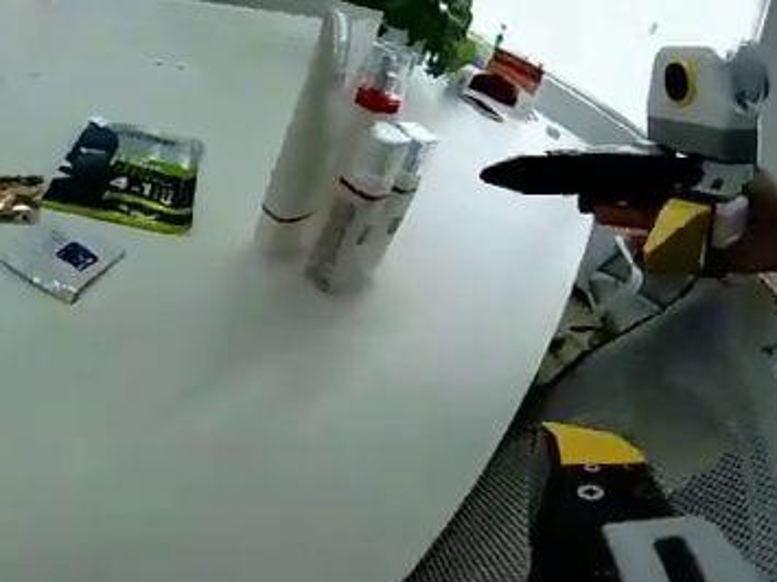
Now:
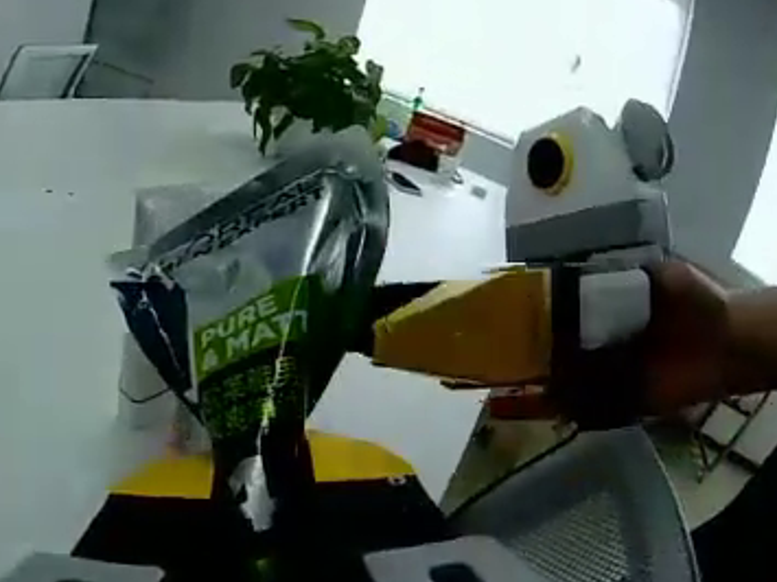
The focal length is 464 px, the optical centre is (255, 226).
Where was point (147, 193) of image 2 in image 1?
[335, 8]
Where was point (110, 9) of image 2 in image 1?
out of view
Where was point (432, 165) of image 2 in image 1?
[509, 100]
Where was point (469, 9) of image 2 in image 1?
out of view
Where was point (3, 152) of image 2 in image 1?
[107, 31]
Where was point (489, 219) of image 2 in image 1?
hidden
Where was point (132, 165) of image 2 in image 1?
[235, 53]
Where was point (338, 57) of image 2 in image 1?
out of view
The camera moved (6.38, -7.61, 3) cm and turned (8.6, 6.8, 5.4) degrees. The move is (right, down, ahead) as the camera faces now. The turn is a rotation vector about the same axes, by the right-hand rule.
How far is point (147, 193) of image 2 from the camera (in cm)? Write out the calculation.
Same point in image 1: (335, 8)
Lens distortion: too large to triangulate
Estimated depth ~ 24.3 cm
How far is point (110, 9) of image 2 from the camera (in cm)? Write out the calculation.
Same point in image 1: out of view, so can't triangulate
Estimated depth ~ 347.4 cm
